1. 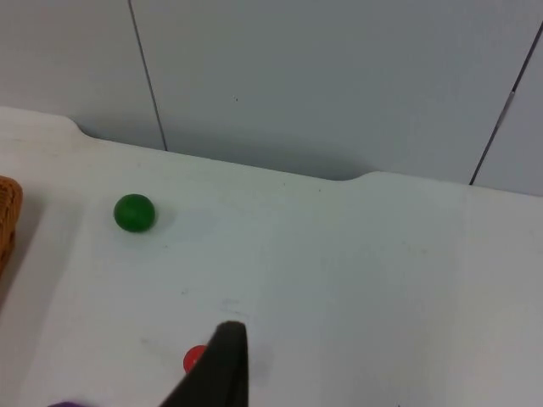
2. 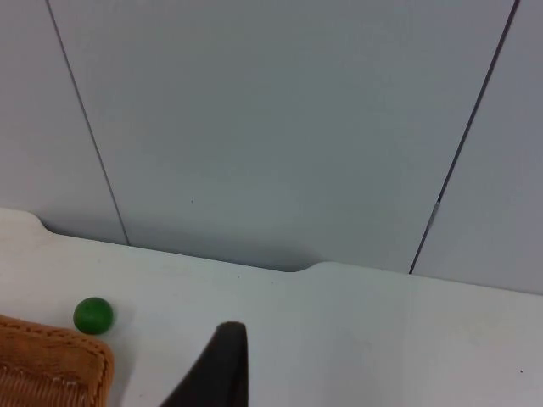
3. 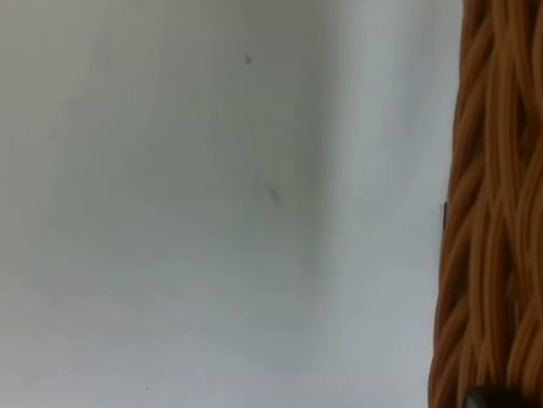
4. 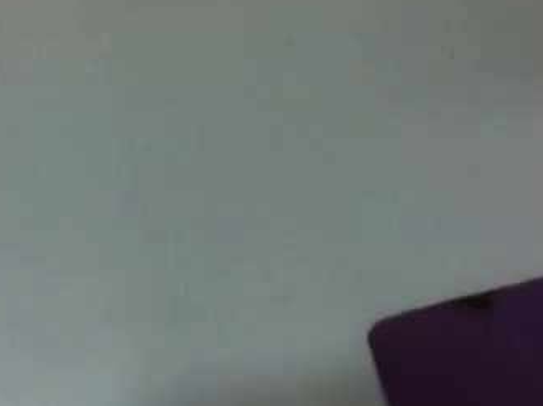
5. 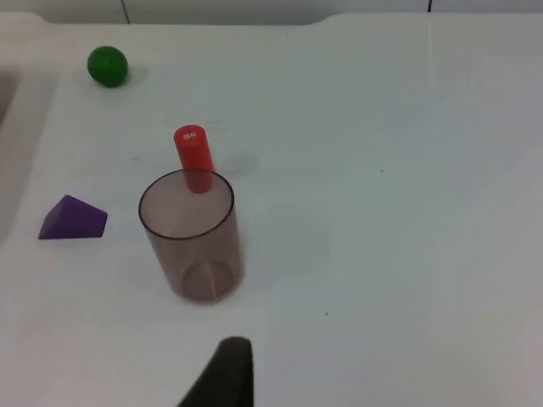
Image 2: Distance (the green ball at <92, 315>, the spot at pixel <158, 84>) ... 27.8 cm
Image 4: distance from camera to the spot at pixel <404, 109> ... 13.5 cm
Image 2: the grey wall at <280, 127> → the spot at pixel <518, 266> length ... 34.4 cm
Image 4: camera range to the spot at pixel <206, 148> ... 13.4 cm
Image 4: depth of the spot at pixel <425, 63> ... 13.6 cm
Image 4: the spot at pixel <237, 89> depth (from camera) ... 13.5 cm
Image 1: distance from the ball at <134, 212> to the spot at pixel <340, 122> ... 25.9 cm
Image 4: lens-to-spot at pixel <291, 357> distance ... 13.2 cm
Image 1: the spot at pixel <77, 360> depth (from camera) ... 50.9 cm
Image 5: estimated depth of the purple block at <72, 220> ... 50.5 cm
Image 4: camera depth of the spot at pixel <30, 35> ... 13.5 cm
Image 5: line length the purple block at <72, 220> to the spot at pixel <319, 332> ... 23.9 cm
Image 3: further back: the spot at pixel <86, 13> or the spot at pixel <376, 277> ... the spot at pixel <376, 277>
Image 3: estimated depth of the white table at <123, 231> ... 29.5 cm
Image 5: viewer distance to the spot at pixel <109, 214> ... 53.8 cm
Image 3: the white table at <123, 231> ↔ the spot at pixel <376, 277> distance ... 13.9 cm
